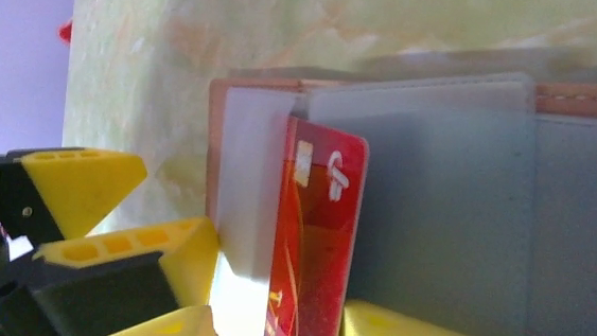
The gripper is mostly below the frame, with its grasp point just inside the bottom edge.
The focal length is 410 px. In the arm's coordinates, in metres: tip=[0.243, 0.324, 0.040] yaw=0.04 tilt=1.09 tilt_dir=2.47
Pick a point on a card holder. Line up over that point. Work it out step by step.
Card holder: at (456, 202)
Going straight down, the gripper lands at: (303, 317)
Offset right in the picture ≈ 0.032 m
Offset up in the picture ≈ 0.025 m
Picture right, in the arm's axes = (cos(yaw), sin(yaw)) = (cos(0.04), sin(0.04)) = (0.999, 0.040)
Picture up, in the arm's axes = (-sin(yaw), cos(yaw)) = (-0.040, 0.999)
Move = offset right × picture right + offset up × picture up = 0.032 × (0.999, 0.040) + 0.025 × (-0.040, 0.999) = (0.031, 0.026) m
Goal = tip + move = (0.243, 0.324) + (0.031, 0.026) = (0.274, 0.350) m
Length of the move = √(0.031² + 0.026²) = 0.040 m
Already lined up (within 0.02 m)? 0.040 ≥ 0.02, so no
